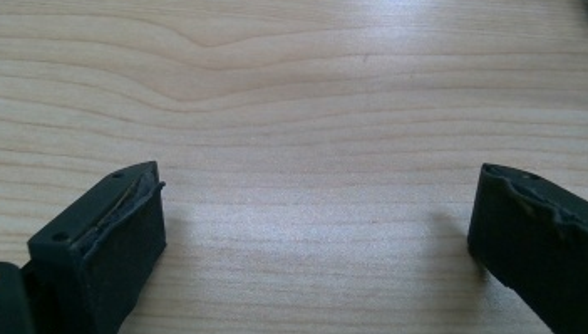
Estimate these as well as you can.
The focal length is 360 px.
**Question:** What's the camera's distance to the point at (443, 222) in cm? Just the number.
**Answer:** 10.6

**Question:** What's the camera's distance to the point at (106, 163) in cm? Just the number.
**Answer:** 11.0

**Question:** What's the camera's distance to the point at (294, 180) in cm? Just the number.
**Answer:** 11.0

**Question:** What's the camera's distance to the point at (359, 84) in cm? Just the number.
**Answer:** 12.7

**Question:** What's the camera's distance to the point at (166, 177) in cm? Just the number.
**Answer:** 10.9

**Question:** What's the camera's distance to the point at (382, 328) in cm? Just the number.
**Answer:** 9.2

